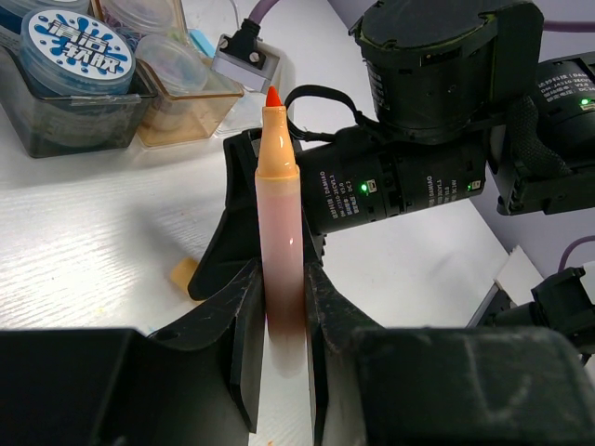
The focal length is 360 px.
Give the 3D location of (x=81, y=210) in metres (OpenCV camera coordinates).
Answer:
(-0.154, -0.013, 0.254)

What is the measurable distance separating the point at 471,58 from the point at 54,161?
0.891ft

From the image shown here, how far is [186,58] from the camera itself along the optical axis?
0.312m

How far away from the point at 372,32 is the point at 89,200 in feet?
0.727

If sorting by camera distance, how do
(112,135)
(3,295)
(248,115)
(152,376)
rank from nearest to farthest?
(152,376) → (3,295) → (112,135) → (248,115)

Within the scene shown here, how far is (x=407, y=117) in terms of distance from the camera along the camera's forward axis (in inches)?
6.66

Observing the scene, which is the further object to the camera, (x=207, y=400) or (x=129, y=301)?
(x=129, y=301)

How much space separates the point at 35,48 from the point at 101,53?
3.7 centimetres

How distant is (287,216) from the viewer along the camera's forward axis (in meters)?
0.115

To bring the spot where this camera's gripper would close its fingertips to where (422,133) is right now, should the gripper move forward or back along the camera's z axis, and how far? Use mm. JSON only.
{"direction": "forward", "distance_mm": 24}

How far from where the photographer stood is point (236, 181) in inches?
8.35

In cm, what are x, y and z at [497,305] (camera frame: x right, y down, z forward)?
(30.0, 11.6, 54.7)

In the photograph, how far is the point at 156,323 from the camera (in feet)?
0.811

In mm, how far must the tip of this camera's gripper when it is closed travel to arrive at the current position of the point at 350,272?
251

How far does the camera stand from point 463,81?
154mm

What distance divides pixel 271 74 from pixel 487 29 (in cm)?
12.0

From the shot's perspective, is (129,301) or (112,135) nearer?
(129,301)

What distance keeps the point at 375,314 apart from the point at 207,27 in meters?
0.401

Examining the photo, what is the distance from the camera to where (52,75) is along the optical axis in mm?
216

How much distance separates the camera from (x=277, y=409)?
0.266 m

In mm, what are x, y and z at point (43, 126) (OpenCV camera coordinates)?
(-165, -65, 231)

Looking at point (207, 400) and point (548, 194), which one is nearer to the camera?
point (207, 400)

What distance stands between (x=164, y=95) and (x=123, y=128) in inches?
1.65

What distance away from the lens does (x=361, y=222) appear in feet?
0.733

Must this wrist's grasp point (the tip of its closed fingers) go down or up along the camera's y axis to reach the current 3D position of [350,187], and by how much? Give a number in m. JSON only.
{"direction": "up", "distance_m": 0.040}

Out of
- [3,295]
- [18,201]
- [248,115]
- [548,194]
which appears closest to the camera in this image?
[548,194]

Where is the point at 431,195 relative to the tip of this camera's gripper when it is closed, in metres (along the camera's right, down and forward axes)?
(0.081, -0.035, 0.057)
